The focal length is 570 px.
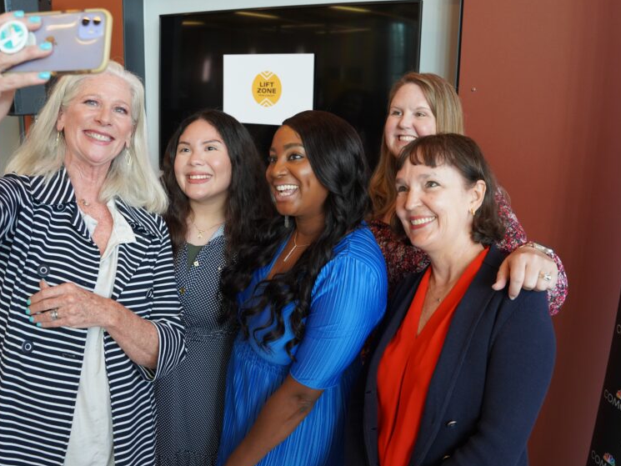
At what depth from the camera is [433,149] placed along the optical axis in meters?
1.50

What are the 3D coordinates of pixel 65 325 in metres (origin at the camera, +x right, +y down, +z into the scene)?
(-0.60, 0.22, 1.37)

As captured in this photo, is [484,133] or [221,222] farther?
[484,133]

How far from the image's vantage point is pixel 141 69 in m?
4.51

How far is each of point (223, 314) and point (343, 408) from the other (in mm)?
498

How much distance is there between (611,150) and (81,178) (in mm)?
2453

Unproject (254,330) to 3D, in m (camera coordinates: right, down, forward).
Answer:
(-0.17, 0.29, 1.72)

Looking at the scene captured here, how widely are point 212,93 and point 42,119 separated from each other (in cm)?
269

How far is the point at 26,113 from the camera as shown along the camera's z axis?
302cm

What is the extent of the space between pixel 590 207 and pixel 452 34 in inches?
53.8

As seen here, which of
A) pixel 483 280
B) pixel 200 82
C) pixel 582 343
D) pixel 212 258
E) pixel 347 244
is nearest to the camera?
pixel 483 280

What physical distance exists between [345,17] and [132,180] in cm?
248

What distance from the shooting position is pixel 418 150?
5.03 feet

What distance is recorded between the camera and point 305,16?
3880mm

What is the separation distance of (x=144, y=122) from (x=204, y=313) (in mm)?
657

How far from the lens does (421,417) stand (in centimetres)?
137

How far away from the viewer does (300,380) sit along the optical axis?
1.58 meters

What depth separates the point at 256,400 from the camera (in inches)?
69.7

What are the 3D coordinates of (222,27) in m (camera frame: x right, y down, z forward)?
(-0.64, -1.50, 4.15)

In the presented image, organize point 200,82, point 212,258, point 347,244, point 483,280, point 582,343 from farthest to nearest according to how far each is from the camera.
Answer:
point 200,82 → point 582,343 → point 212,258 → point 347,244 → point 483,280

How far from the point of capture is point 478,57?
3.13 m

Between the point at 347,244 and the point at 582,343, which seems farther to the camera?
the point at 582,343

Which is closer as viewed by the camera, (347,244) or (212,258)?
(347,244)
